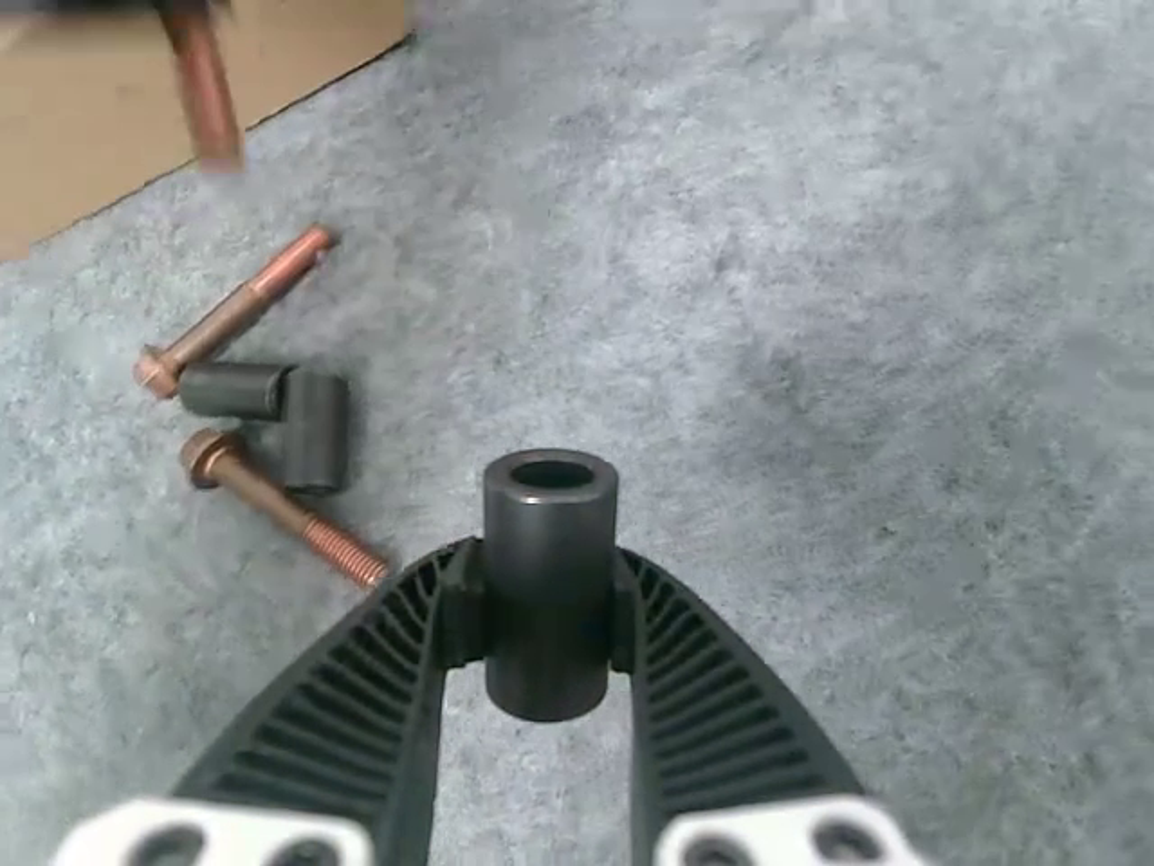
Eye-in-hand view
A grasp on the dark sleeve requires a jaw opening of about 18 millimeters.
The camera is separated from the dark sleeve by 111 millimeters.
In real life, the dark sleeve is about 41 millimeters long.
